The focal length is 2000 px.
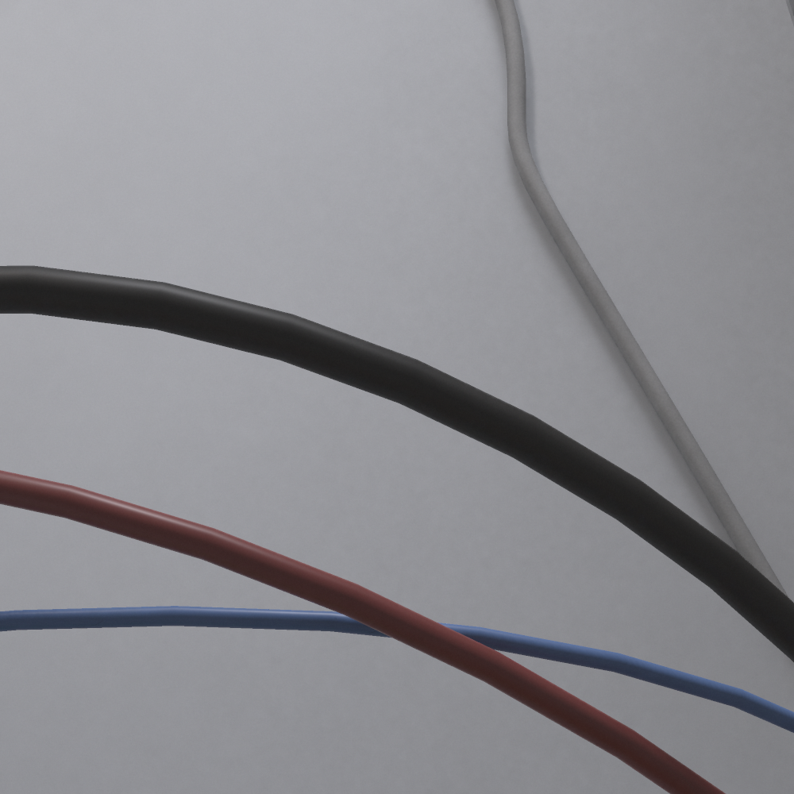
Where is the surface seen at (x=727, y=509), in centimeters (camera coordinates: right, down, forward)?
(10.7, 3.6, 64.4)

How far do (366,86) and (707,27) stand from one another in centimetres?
12.8

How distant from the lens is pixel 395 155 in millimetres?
705

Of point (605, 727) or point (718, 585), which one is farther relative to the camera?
point (718, 585)

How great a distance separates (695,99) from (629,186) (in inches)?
1.76

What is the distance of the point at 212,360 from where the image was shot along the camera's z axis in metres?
0.669

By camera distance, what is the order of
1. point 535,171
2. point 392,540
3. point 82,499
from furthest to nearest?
1. point 535,171
2. point 392,540
3. point 82,499

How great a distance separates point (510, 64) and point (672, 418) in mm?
148

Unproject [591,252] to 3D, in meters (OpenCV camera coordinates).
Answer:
(0.067, -0.050, 0.691)

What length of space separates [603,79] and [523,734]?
0.803ft

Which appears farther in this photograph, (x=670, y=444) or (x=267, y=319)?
(x=670, y=444)

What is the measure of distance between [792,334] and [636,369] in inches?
2.27

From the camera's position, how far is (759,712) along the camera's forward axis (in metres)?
0.381

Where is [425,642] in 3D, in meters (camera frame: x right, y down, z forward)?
(0.005, 0.044, 0.359)

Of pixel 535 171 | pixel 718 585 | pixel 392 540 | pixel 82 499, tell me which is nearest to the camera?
pixel 82 499

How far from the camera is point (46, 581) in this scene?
2.083 feet

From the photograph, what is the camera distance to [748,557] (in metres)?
0.638

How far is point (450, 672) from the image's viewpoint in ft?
2.053

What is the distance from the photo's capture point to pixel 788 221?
0.698m

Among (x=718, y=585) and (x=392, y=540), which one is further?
(x=392, y=540)

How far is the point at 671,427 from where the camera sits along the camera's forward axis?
2.156 feet

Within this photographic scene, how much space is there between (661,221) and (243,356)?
6.04 inches

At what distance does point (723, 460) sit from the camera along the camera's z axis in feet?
2.161
